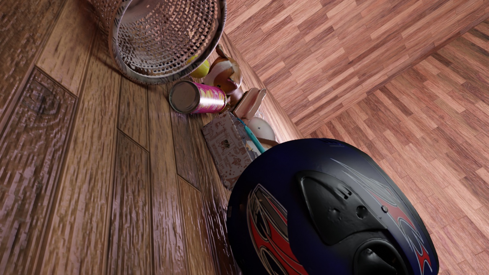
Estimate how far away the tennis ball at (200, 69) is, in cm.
99.9
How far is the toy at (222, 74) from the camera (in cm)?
97.5
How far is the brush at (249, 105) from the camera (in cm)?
106.5
